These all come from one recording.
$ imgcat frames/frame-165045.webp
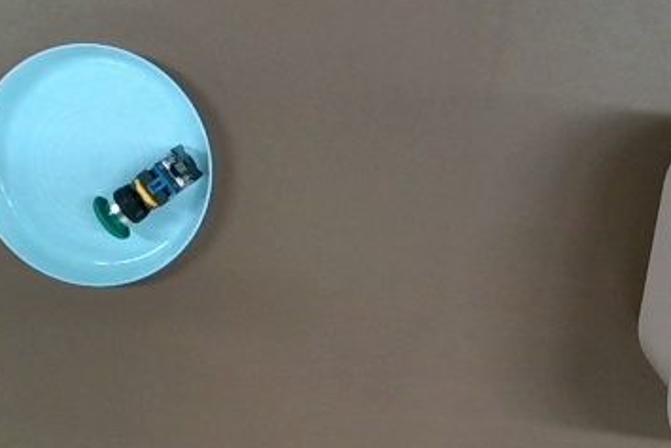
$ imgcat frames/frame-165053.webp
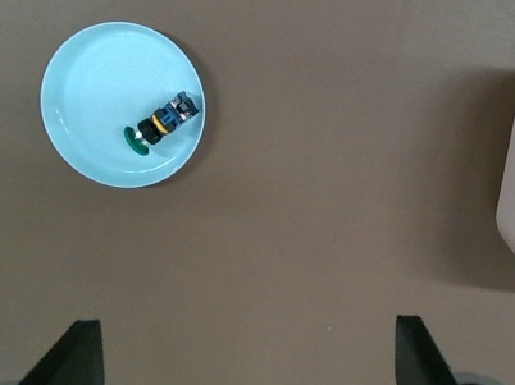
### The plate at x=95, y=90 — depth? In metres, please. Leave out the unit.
0.561

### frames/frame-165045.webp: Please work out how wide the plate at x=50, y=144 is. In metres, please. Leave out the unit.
0.187

